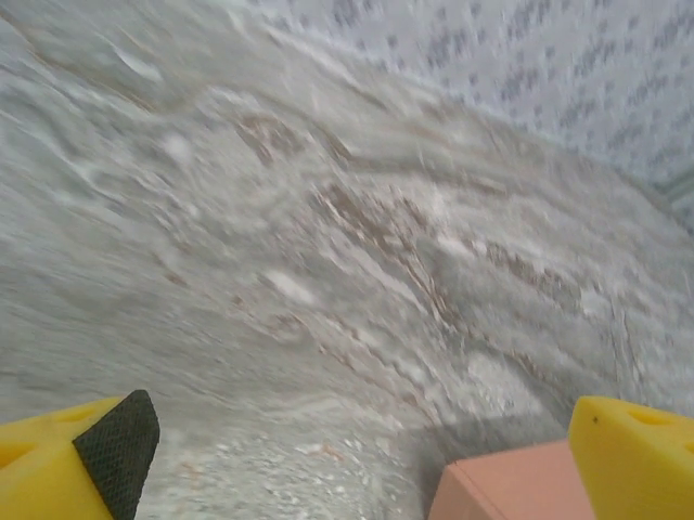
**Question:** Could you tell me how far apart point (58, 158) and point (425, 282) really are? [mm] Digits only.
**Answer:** 239

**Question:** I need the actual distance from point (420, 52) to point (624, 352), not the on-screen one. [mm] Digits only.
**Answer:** 367

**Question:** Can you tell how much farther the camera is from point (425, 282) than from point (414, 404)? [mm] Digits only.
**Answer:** 56

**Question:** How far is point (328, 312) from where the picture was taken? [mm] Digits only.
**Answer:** 259

